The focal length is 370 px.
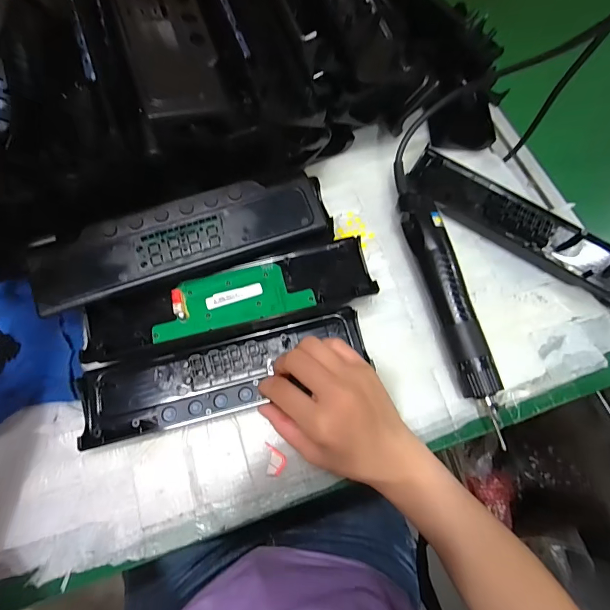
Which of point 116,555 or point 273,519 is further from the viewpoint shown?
point 273,519

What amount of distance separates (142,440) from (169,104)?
26.3 cm

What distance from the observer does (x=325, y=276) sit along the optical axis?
1.115 ft

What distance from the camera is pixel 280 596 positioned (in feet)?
1.158

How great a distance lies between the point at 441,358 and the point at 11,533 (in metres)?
0.375

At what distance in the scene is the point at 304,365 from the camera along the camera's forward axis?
0.278m

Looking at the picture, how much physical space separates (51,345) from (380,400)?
29.2 cm

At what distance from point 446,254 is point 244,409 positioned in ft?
0.751

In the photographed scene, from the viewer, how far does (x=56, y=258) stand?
11.81 inches

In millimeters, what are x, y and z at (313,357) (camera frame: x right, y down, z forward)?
(6, 40, 282)

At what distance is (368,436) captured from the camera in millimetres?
269

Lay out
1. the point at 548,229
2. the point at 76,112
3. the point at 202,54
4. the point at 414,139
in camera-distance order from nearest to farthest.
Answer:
the point at 202,54 → the point at 76,112 → the point at 548,229 → the point at 414,139

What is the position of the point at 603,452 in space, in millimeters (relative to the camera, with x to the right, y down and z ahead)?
(601, 297, 746)

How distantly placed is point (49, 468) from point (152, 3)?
37.6cm

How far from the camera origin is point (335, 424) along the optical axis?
0.845 ft

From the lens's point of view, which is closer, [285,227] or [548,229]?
[285,227]

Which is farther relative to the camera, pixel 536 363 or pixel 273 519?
pixel 273 519

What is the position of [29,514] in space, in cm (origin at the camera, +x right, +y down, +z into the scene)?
(-21.5, 16.3, 28.9)

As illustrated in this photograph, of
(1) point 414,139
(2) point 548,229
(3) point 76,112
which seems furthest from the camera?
(1) point 414,139

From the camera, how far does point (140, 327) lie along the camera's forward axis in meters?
0.328

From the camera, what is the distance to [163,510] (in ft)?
0.976

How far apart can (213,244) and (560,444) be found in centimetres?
91.4

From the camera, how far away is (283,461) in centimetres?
31.0
